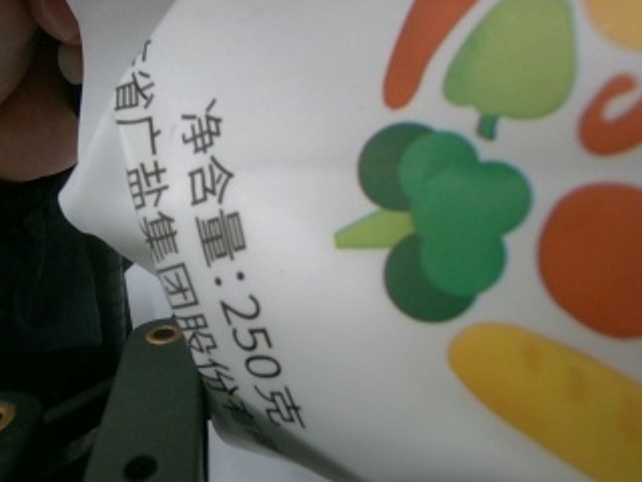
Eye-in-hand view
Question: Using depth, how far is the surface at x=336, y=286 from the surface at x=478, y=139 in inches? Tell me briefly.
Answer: roughly 1.0 in

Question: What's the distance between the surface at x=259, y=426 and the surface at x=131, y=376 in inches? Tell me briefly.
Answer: roughly 1.0 in

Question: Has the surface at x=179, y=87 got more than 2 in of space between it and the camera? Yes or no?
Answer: yes

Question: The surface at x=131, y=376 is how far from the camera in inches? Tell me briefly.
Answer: Close to 3.0 in.

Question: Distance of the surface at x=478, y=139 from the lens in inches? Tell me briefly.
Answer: Maybe 2.1 in.

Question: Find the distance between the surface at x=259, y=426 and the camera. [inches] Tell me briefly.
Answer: Roughly 3.0 in from the viewpoint.

